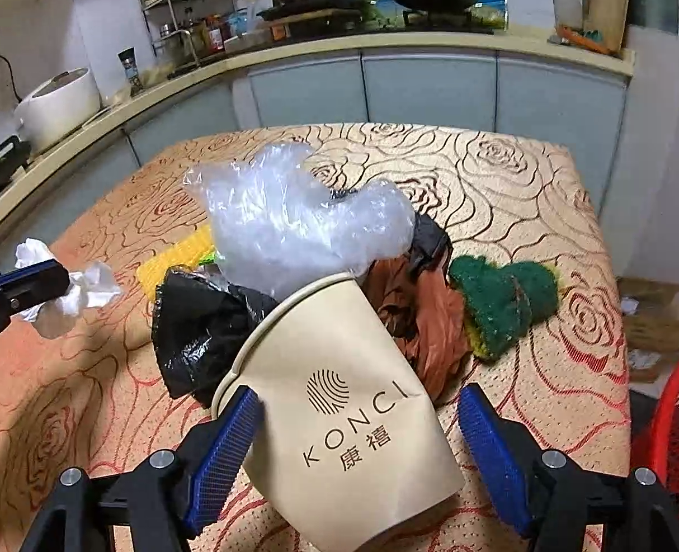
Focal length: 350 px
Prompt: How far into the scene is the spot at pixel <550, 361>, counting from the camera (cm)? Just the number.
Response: 14.8

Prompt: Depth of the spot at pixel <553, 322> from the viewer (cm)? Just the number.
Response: 16.4

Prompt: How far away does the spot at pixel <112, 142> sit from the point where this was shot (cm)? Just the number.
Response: 61.2

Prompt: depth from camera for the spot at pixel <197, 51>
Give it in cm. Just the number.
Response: 99.4

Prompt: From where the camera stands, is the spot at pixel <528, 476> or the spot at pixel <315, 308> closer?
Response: spot at pixel <528, 476>

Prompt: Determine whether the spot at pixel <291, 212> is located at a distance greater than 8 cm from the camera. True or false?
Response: true

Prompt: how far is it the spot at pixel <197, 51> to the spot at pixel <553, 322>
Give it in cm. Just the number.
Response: 135.7

